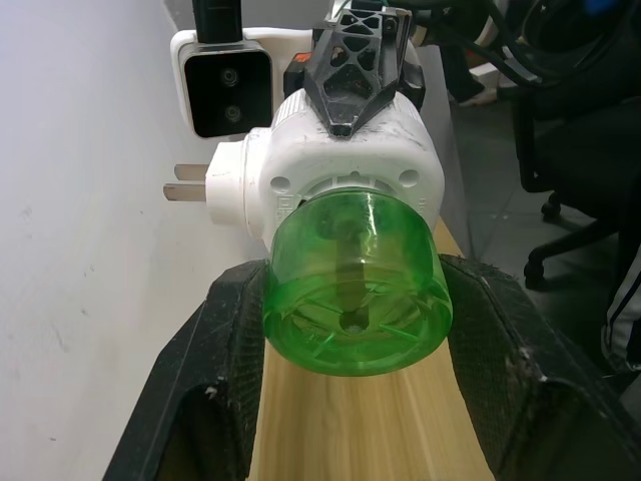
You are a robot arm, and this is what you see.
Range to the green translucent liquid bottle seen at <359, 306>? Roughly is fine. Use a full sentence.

In this image, the depth of the green translucent liquid bottle seen at <359, 306> is roughly 8 centimeters.

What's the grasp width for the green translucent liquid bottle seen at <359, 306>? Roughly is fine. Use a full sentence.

The true width of the green translucent liquid bottle seen at <359, 306> is 4 centimeters.

